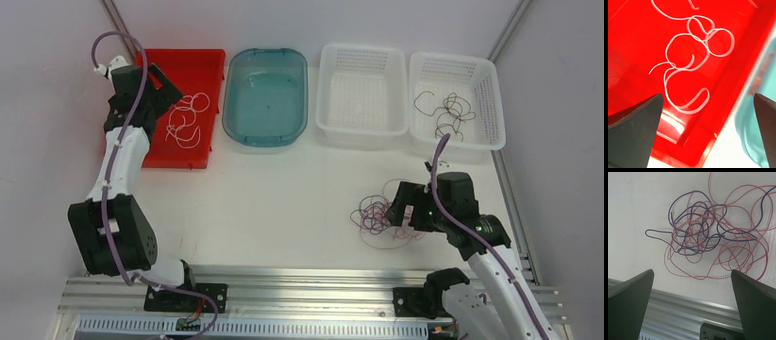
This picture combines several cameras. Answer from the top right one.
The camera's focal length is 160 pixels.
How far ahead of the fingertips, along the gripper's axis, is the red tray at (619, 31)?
Approx. 186 millimetres.
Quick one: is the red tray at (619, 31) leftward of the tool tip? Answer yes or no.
yes
